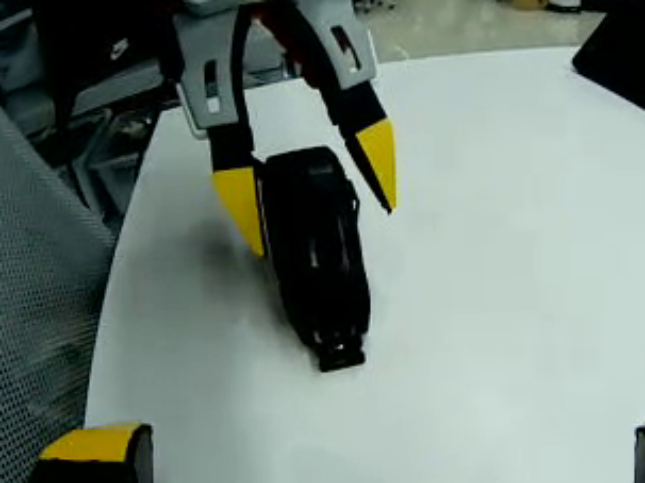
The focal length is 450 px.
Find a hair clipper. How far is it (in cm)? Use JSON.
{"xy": [316, 256], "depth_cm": 20.8}
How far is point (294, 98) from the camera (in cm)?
52.0
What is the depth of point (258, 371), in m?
0.223
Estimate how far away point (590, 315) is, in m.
0.235
